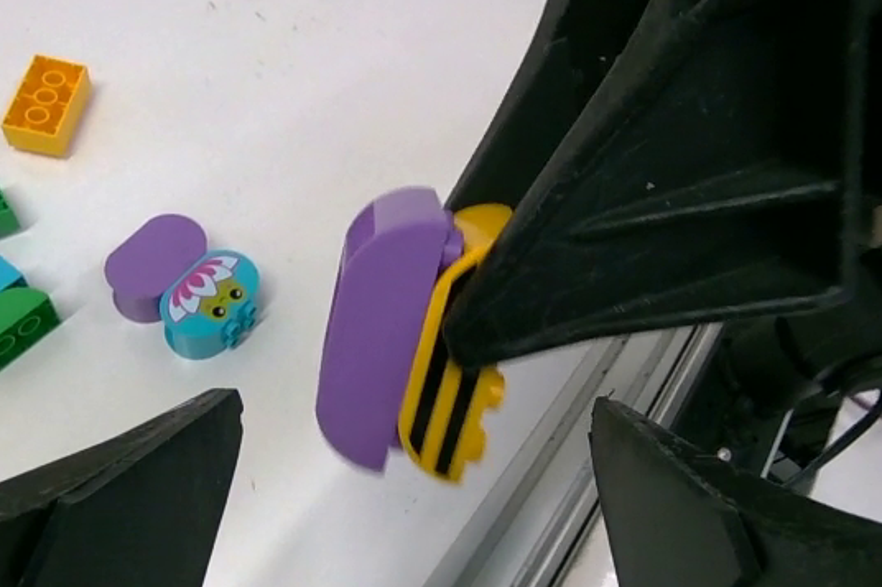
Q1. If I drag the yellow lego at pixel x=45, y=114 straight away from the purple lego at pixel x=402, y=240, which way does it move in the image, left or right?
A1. Left.

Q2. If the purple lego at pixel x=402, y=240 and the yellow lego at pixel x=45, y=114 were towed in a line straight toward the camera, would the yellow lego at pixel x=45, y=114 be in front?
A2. No.

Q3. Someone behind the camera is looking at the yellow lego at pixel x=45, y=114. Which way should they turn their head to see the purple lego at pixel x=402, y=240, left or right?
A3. Right.

